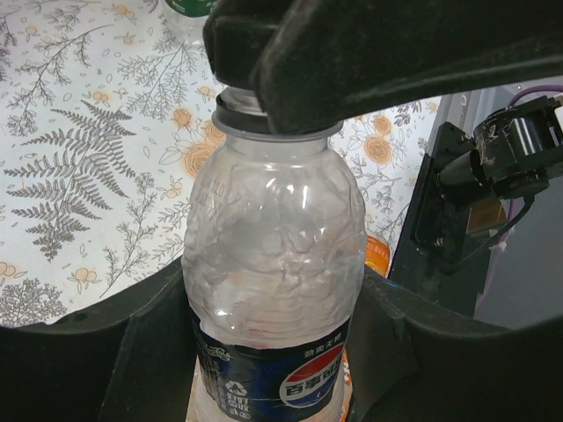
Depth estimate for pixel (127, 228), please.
Maybe 31.3 centimeters.
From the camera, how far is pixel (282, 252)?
Around 8.2 centimeters.
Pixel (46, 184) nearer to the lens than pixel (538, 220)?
yes
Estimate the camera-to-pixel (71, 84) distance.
About 33.7 centimeters.
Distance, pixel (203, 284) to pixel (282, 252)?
Looks like 2.5 centimeters.
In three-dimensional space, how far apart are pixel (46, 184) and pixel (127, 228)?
Best guess: 8.0 centimeters.
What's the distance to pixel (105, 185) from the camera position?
Pixel (105, 185) sits about 31.8 centimeters away.
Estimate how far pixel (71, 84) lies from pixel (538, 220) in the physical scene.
~62.2 centimeters
